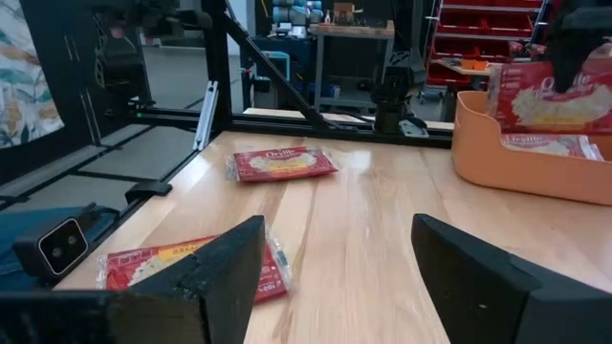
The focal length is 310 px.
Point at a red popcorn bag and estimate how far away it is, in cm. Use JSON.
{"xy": [300, 161], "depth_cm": 51.2}
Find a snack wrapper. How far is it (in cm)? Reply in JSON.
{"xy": [530, 109], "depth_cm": 48.4}
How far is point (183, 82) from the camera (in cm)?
373.6
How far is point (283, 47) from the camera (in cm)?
245.8
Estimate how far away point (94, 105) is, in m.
2.489
